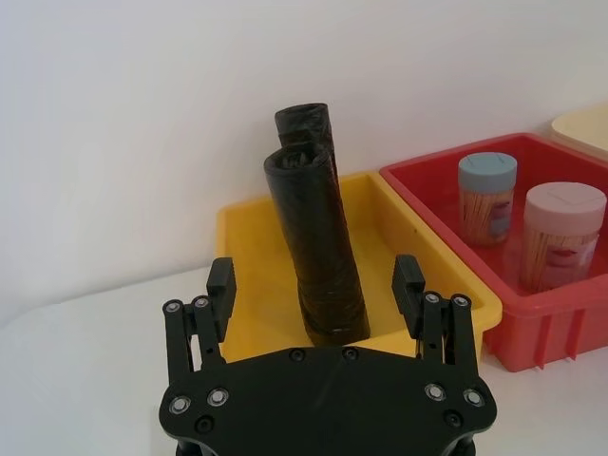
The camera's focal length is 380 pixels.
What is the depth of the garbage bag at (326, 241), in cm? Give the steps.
True span ≈ 4.1 cm
Endpoints: (290, 251), (348, 236)
Span in pixels = √((348 - 290)² + (251 - 236)²) = 60 px
Distance from the camera = focal length · true span / span in pixels = 380 · 4.1 / 60 = 26.0 cm
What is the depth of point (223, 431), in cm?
9.6
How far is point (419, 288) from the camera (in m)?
0.162
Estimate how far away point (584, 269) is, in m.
0.290
